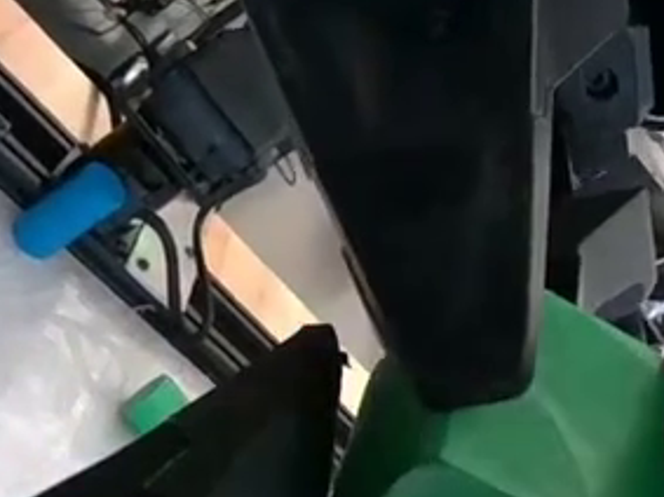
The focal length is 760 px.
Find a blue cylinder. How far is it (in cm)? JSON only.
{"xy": [85, 200], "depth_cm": 43.4}
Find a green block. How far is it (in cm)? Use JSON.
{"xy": [512, 486], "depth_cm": 8.2}
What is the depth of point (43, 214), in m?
0.434
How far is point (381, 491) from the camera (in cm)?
8.5
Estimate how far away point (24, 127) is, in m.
0.474
